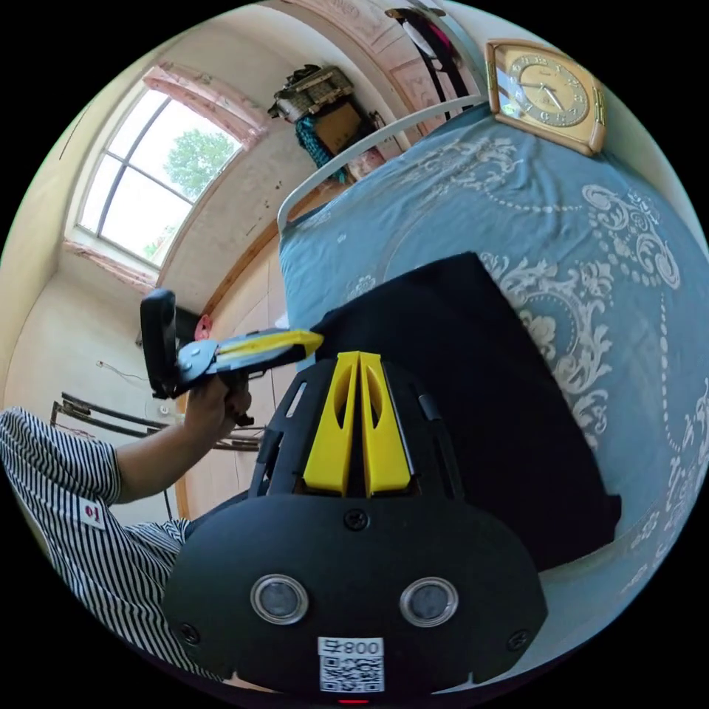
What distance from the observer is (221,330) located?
2797 mm

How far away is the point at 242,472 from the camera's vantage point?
158.1 centimetres

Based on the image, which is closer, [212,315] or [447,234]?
[447,234]

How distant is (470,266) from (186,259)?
4.08 metres

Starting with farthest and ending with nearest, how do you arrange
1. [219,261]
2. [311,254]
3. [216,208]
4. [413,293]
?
[219,261] > [216,208] > [311,254] > [413,293]

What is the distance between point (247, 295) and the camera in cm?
257.0

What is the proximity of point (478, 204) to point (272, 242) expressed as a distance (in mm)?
3277

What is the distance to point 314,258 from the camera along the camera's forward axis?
549 millimetres

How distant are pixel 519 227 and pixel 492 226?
52mm

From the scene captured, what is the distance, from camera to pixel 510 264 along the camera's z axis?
26.3 cm

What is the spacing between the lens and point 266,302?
214.8cm

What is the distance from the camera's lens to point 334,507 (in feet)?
0.15

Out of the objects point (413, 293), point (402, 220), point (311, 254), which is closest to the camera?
point (413, 293)

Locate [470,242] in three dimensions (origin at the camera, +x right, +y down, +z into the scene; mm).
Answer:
(205, -217, 313)

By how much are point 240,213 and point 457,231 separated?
3452 millimetres

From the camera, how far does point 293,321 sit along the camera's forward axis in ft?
1.68

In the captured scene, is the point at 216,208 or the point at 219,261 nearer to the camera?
the point at 216,208

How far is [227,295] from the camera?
3204 mm

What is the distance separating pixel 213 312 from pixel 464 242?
4456 millimetres

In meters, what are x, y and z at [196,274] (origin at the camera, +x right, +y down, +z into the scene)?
(-2.842, -1.517, 2.806)

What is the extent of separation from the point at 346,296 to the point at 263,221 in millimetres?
3337

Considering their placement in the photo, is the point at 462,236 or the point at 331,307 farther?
the point at 331,307

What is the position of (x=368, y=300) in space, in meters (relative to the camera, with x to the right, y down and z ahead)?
(0.016, -0.095, 0.318)
